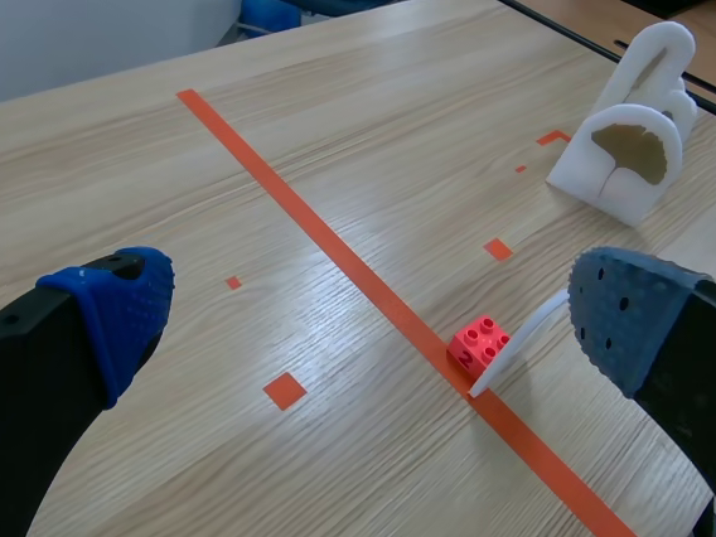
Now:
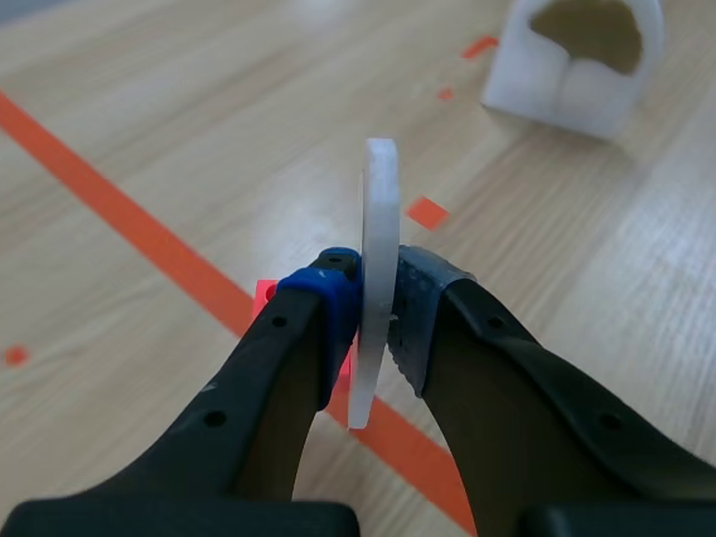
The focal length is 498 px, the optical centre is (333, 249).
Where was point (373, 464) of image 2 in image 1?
[450, 390]
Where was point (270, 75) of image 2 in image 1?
[397, 129]
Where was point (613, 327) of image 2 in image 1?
hidden
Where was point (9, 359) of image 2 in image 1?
[230, 284]
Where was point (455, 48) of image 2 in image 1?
[532, 135]
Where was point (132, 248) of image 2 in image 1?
[304, 232]
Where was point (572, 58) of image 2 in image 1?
[617, 165]
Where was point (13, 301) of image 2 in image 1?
[229, 250]
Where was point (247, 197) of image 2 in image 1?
[379, 214]
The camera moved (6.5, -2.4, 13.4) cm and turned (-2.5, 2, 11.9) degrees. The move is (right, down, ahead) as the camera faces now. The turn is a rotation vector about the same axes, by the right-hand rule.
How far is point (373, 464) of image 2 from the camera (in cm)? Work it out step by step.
Same point in image 1: (450, 390)
Lens distortion: small
Corrected for the turn = (450, 390) rotated by (2.5, -2, -11.9) degrees = (455, 341)
Shift in y = 341 - 464 = -123 px
Pixels from centre = 341 - 249 = 92 px
Depth = (focal length × move down - pixels from centre × move ahead) / shift = (498 × (-2.4) - 92 × 13.4) / (-123) = (-1195.2 - 1232.8) / (-123) = -2428 / (-123) = 19.7 cm
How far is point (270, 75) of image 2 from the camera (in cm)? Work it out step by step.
Same point in image 1: (397, 129)
Lens distortion: small
Corrected for the turn = (397, 129) rotated by (2.5, -2, -11.9) degrees = (352, 97)
Shift in x = 352 - 270 = 82 px
Pixels from centre = 352 - 333 = 19 px
Depth = (focal length × move right - pixels from centre × move ahead) / shift = (498 × 6.5 - 19 × 13.4) / 82 = (3237 - 254.6) / 82 = 2982.4 / 82 = 36.4 cm
